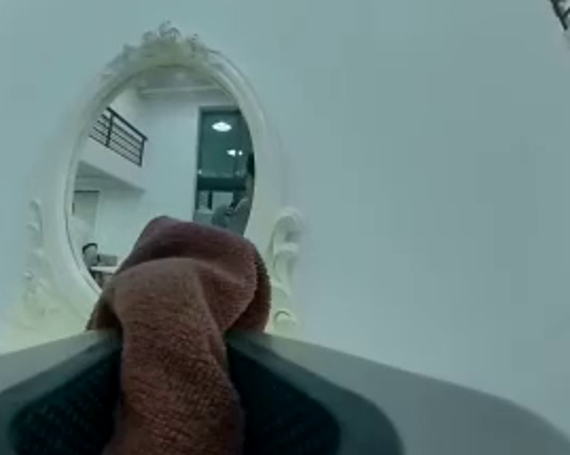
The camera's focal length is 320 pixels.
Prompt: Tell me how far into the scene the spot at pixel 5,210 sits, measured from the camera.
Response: 64.4 centimetres.

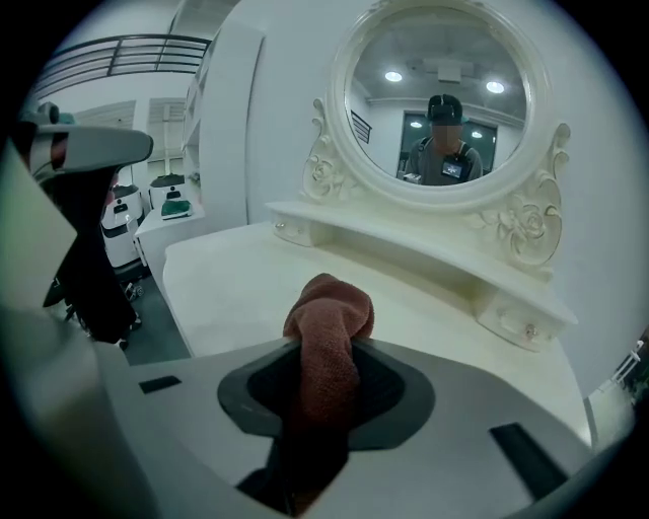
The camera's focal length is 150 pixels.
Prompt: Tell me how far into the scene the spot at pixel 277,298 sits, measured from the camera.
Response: 22.4 centimetres.

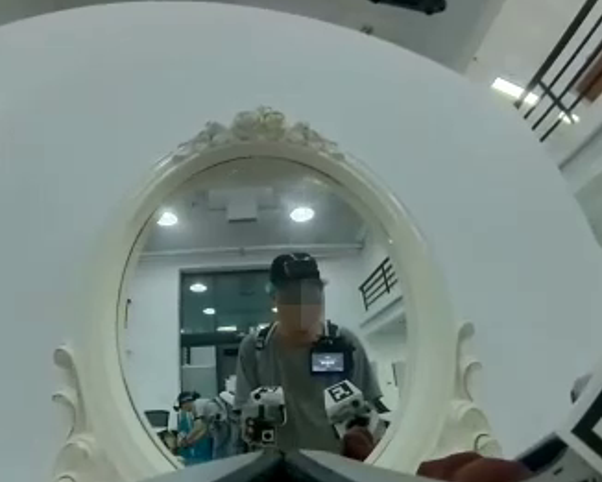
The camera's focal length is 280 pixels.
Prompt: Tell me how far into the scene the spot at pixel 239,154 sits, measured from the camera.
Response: 52.2 centimetres.

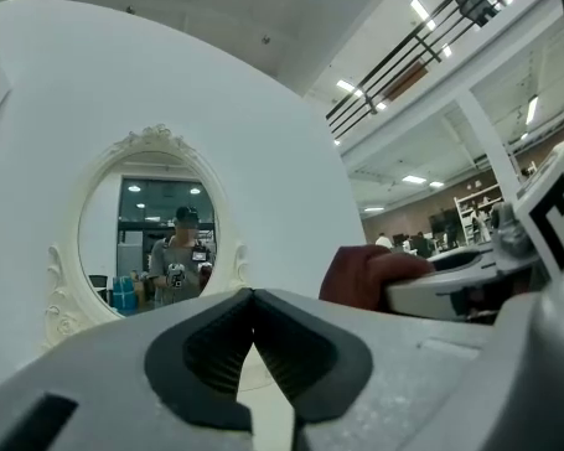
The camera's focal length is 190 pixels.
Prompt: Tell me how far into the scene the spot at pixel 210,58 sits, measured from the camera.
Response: 78.6 centimetres.

